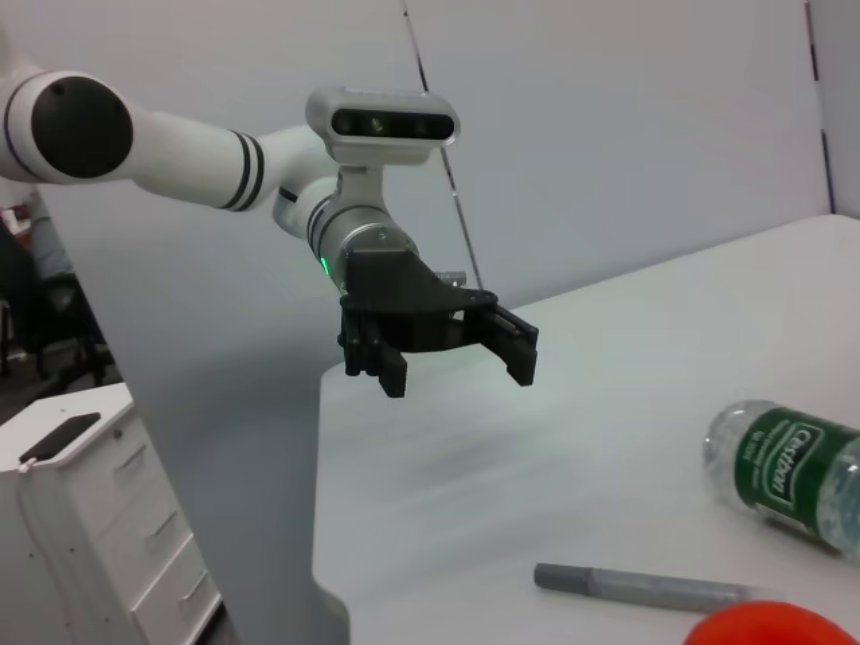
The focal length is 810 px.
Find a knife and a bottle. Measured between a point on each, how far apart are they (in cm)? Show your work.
Knife: pixel (645, 586), depth ≈ 42.2 cm
Bottle: pixel (793, 470), depth ≈ 41.5 cm
Difference in the image plane ≈ 9.5 cm
Depth difference = 42.2 − 41.5 = 0.7 cm
Distance = √(difference in the image plane² + depth difference²) = √(9.5² + 0.7²) = 9.5 cm
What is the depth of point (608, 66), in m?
0.850
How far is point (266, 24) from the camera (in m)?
0.786
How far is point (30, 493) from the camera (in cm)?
148.4
